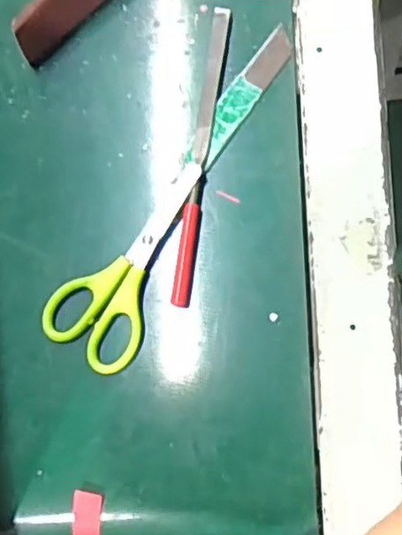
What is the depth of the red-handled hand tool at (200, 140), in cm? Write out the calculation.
Edges: (223, 8), (179, 307)
Actual size across the view ≈ 18.1 cm
Size in pixels = √((223 - 179)² + (307 - 8)²) = 302 px
Focal length ≈ 640 px
Depth = focal length · actual size / size in pixels = 640 · 18.1 / 302 = 38.4 cm
